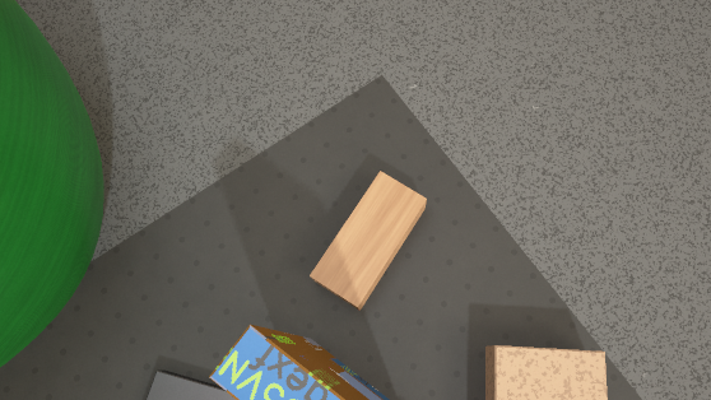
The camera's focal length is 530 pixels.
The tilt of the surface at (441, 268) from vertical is 90°.
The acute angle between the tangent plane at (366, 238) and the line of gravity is 90°.
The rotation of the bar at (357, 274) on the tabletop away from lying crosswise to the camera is 57°.
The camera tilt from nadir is 17°.
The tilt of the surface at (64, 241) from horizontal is 79°.
